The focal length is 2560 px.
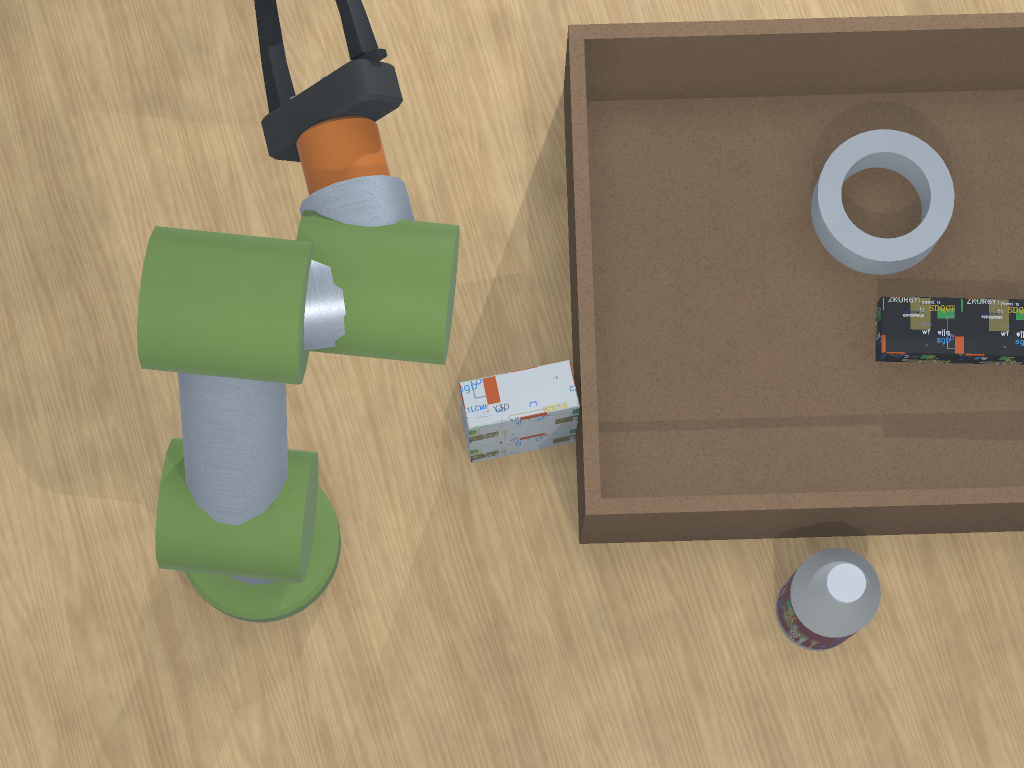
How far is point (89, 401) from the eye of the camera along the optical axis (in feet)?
7.152

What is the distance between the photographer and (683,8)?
2.250 meters

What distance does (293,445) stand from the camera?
2173 mm

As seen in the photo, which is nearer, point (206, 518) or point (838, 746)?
point (206, 518)

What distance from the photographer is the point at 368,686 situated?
2134 millimetres

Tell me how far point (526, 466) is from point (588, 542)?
0.084 metres

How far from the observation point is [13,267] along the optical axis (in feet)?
7.227

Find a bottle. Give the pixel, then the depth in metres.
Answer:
[828,599], 1.983 metres

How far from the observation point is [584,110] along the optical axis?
205.5 cm

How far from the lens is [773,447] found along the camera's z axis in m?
2.171

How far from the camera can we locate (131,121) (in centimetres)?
222.8

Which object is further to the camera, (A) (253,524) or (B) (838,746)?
(B) (838,746)

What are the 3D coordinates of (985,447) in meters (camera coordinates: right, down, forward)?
(0.402, 0.054, 2.172)

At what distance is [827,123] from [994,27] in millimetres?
205

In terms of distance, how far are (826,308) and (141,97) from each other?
622 millimetres

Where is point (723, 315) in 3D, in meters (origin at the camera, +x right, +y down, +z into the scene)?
(0.181, -0.059, 2.193)

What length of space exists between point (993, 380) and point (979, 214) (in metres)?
0.146

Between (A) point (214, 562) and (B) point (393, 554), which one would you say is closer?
(A) point (214, 562)
